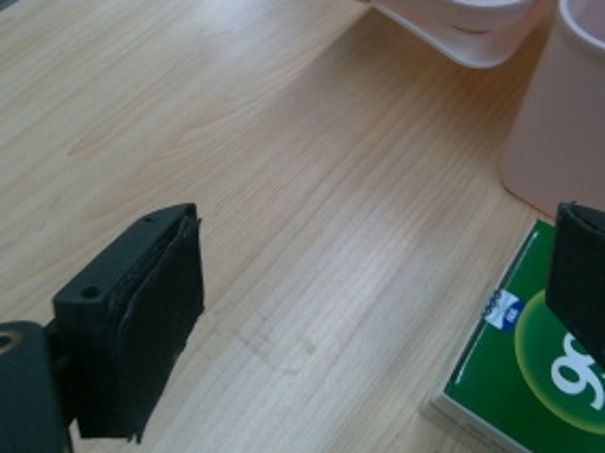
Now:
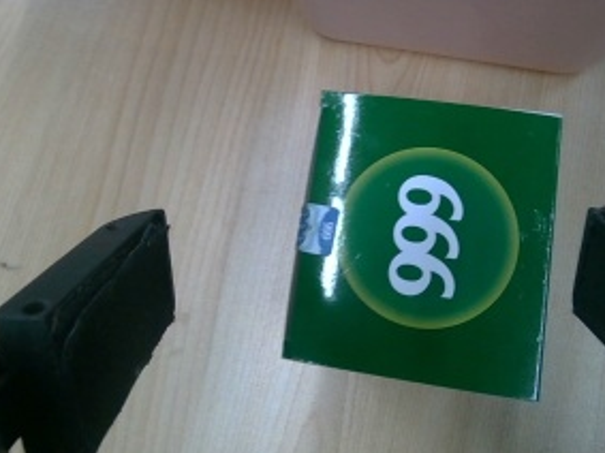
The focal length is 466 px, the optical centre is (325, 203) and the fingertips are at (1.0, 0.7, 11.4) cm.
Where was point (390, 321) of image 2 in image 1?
[542, 403]
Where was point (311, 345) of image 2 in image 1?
[470, 393]
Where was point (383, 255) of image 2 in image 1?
[551, 351]
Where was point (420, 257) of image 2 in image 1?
[580, 366]
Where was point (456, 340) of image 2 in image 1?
[594, 447]
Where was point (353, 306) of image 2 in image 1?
[515, 378]
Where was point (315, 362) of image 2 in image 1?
[468, 409]
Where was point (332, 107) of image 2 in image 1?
[540, 231]
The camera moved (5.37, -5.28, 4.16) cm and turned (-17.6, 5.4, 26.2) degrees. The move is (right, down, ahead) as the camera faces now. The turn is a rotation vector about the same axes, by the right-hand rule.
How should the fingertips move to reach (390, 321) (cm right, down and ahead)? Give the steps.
Match in image 1: (542, 403)
Lens distortion: small
Without the rotation = (542, 403) rotated by (17.6, -5.4, -26.2) degrees = (512, 155)
Disparity in y = 155 − 321 = -166 px
Pixels from centre = 155 − 203 = -48 px
Depth = (focal length × move down − pixels from centre × move ahead) / disparity = (466 × (-5.28) − (-48) × 4.16) / (-166) = (-2460.48 − (-199.68)) / (-166) = -2260.8 / (-166) = 13.6 cm
Right of the camera = (x − centre x) × depth / focal length = (390 − 325) × 13.6 / 466 = 1.9 cm
Down from the camera = (y − centre y) × depth / focal length = (321 − 203) × 13.6 / 466 = 3.4 cm
Offset = (right, down, depth) − fingertips = (1.9, 3.4, 13.6) − (1.0, 0.7, 11.4) = (0.9, 2.7, 2.2) cm
Would closing now pinch that exact spot? no
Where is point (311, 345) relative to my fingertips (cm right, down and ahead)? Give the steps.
Match in image 1: (470, 393)
Lens distortion: small
Without the rotation = (470, 393) rotated by (17.6, -5.4, -26.2) degrees = (450, 176)
Disparity in y = 176 − 345 = -169 px
Pixels from centre = 176 − 203 = -27 px
Depth = (focal length × move down − pixels from centre × move ahead) / disparity = (466 × (-5.28) − (-27) × 4.16) / (-169) = (-2460.48 − (-112.32)) / (-169) = -2348.16 / (-169) = 13.9 cm
Right of the camera = (x − centre x) × depth / focal length = (311 − 325) × 13.9 / 466 = -0.4 cm
Down from the camera = (y − centre y) × depth / focal length = (345 − 203) × 13.9 / 466 = 4.2 cm
Offset = (right, down, depth) − fingertips = (-0.4, 4.2, 13.9) − (1.0, 0.7, 11.4) = (-1.4, 3.5, 2.5) cm
Would closing now pinch that exact spot? no
